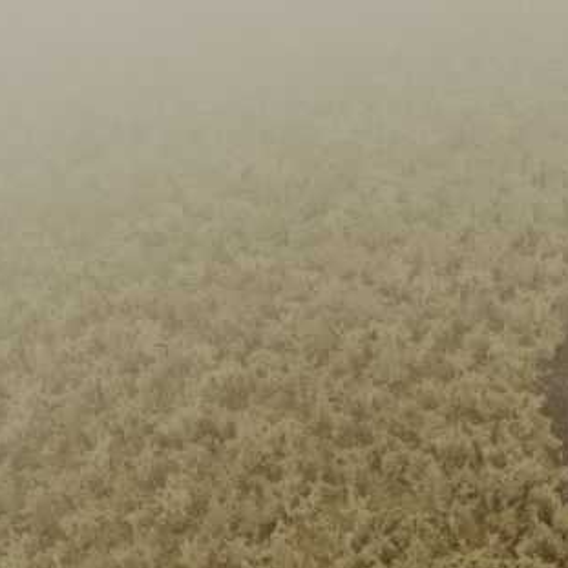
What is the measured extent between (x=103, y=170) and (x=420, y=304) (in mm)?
8506

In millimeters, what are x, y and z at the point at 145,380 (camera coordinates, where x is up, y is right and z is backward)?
(-1314, -1905, -8631)

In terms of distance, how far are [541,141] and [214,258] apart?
24.7 ft

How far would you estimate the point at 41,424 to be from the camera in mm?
8169

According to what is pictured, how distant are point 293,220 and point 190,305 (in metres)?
2.73

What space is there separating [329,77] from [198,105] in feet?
12.7

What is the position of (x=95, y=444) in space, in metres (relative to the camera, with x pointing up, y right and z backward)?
(-1.99, -2.33, -7.91)

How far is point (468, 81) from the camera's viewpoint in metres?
15.3

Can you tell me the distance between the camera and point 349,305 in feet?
28.9

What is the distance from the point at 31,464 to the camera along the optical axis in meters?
8.06

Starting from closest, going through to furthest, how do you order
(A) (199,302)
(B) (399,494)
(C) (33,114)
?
(B) (399,494)
(A) (199,302)
(C) (33,114)

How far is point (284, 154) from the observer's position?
1321 centimetres

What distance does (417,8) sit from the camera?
2176cm

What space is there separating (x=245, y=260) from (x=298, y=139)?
474 centimetres

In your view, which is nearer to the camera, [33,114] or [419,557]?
[419,557]

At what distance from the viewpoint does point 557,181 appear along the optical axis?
35.3ft

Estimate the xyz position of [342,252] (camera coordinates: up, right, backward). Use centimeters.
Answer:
(58, 107, -1029)

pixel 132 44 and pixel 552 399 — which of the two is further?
pixel 132 44

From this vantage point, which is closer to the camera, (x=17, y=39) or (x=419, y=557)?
(x=419, y=557)

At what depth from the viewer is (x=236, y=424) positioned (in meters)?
7.29

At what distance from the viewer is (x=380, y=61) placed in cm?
1807

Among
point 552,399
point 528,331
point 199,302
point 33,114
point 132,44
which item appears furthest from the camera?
point 132,44

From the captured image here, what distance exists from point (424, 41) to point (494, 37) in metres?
2.33
